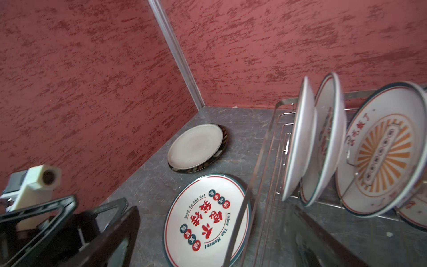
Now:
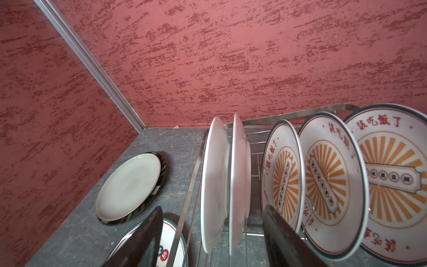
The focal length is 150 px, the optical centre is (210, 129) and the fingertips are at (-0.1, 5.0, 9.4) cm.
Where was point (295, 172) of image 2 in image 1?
[405, 145]
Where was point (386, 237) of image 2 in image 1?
out of view
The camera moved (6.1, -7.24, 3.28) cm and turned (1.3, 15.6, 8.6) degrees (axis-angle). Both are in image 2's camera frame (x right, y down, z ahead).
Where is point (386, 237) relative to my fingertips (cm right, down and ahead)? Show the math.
In image 1: out of view, so can't triangulate
Estimated depth ≈ 17.7 cm
Right of the camera ≈ 20.7 cm
Down from the camera ≈ 11.9 cm
Offset = (right, down, depth) - fingertips = (20.7, 11.9, 17.7) - (-0.1, 5.0, 9.4) = (20.8, 6.9, 8.3) cm
Is that point where the fingertips would close? no
